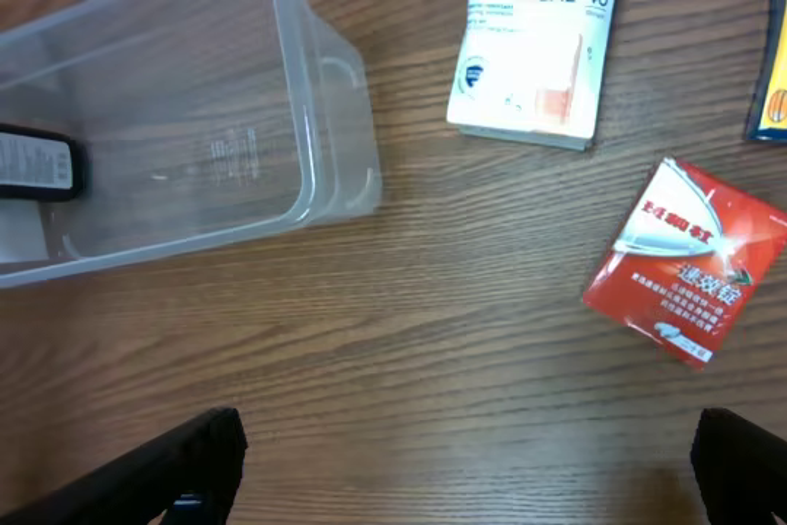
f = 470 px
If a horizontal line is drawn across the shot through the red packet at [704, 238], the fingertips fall below it.
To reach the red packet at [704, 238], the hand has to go right.
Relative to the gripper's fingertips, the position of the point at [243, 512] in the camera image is lower.
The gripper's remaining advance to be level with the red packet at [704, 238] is 0.147 m.
